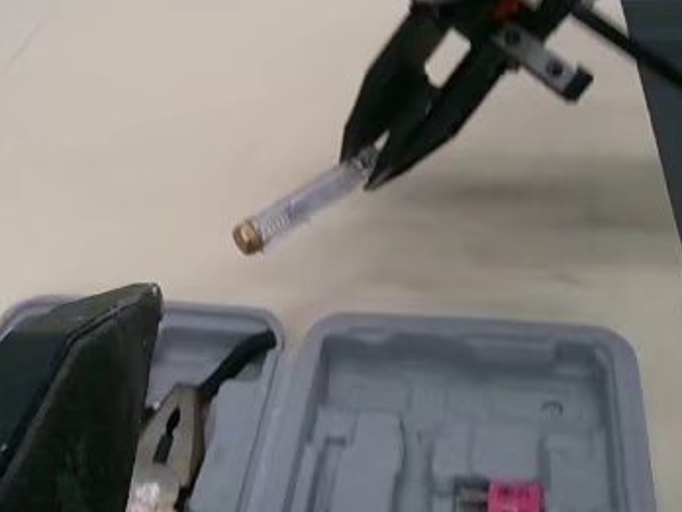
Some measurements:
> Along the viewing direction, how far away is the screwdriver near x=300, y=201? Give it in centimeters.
Around 30.0 centimeters.
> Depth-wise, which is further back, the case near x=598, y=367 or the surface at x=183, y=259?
That would be the surface at x=183, y=259.
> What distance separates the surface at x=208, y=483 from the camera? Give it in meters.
About 0.258 meters from the camera.
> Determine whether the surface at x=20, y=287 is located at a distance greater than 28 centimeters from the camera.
Yes.
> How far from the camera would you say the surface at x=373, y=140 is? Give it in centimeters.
The depth is 30.5 centimeters.
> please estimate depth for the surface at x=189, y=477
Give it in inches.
Around 10.3 inches.
